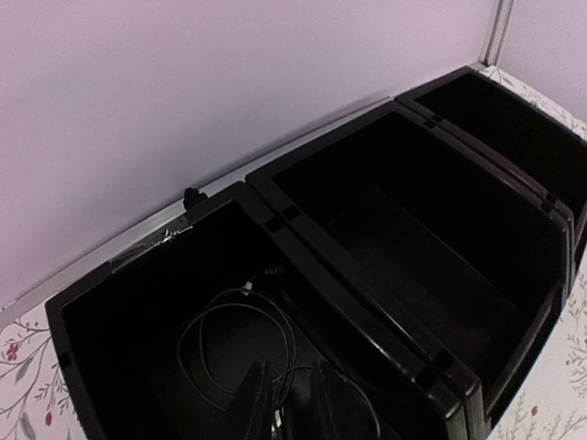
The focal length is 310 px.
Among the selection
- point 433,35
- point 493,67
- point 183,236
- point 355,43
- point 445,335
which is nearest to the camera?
point 183,236

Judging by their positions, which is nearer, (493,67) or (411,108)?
(411,108)

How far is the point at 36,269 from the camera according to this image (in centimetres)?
21.6

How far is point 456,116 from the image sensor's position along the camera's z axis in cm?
25.2

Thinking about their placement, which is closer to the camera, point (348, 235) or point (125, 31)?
point (125, 31)

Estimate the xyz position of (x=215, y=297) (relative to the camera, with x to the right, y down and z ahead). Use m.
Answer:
(-0.047, 0.051, 0.189)

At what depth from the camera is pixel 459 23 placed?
358 millimetres

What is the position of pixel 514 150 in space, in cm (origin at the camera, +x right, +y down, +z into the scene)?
(20.4, -6.0, 23.2)

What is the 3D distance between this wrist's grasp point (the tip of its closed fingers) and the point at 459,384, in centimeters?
6.0

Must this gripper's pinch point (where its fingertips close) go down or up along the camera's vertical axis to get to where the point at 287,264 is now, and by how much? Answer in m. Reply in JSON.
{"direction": "up", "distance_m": 0.031}

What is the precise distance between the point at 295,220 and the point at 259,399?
84 mm

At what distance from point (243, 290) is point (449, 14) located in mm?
433

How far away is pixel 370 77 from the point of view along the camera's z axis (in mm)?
330

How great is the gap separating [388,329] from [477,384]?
42mm

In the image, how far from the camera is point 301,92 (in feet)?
0.94

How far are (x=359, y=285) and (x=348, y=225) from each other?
115 millimetres

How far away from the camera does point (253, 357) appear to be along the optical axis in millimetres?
170

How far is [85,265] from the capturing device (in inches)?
9.04

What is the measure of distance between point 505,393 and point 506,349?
0.180ft

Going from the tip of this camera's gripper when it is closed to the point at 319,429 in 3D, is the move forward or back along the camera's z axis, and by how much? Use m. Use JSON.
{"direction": "back", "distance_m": 0.037}

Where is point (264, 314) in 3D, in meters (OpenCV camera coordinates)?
(-0.016, 0.061, 0.186)

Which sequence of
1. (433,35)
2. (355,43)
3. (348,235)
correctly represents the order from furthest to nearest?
(433,35), (355,43), (348,235)

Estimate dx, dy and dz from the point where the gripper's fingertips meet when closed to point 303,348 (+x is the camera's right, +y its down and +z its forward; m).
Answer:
(0.007, 0.026, 0.078)

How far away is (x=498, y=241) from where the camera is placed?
0.545 feet

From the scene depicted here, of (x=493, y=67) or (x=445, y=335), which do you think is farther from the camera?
(x=493, y=67)

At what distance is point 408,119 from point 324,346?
5.75 inches

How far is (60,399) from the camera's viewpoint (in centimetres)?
15.0
